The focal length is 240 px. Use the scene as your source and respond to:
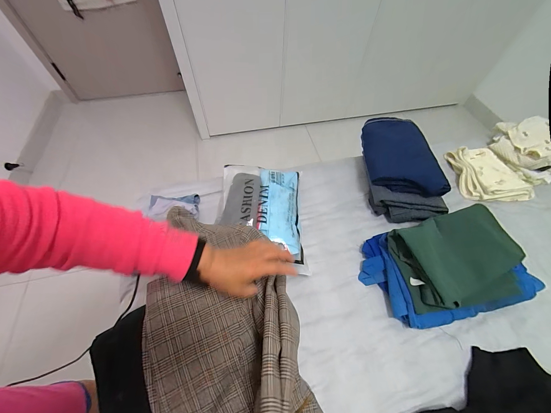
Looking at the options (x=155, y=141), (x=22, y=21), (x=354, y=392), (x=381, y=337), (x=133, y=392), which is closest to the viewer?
(x=133, y=392)

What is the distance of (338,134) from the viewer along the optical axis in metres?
1.844

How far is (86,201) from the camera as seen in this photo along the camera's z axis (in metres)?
0.300

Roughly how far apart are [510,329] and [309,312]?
466 millimetres

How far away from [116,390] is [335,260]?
1.695 feet

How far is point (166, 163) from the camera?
86.18 inches

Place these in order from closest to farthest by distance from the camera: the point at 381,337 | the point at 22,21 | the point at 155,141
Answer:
the point at 381,337 → the point at 22,21 → the point at 155,141

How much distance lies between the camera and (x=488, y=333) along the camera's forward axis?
53.8 cm

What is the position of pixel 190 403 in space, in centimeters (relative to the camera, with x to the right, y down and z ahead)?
(-14.2, 32.9, 39.3)

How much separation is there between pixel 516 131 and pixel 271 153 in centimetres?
123.6

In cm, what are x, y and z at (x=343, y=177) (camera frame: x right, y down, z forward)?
(22.2, -9.4, 77.4)

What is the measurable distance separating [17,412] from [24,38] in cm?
209.2

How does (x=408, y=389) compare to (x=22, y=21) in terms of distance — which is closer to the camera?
(x=408, y=389)

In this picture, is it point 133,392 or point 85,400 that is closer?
point 133,392

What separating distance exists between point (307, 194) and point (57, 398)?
0.747 meters

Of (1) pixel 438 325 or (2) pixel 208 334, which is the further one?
(1) pixel 438 325

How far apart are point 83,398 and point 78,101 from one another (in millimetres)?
2025

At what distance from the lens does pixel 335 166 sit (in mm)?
798

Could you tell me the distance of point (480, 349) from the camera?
1.680ft

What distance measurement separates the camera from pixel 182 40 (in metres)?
1.359

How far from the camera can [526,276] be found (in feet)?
1.790

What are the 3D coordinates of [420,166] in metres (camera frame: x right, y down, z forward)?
(0.397, -0.109, 0.648)

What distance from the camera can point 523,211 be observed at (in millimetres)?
735
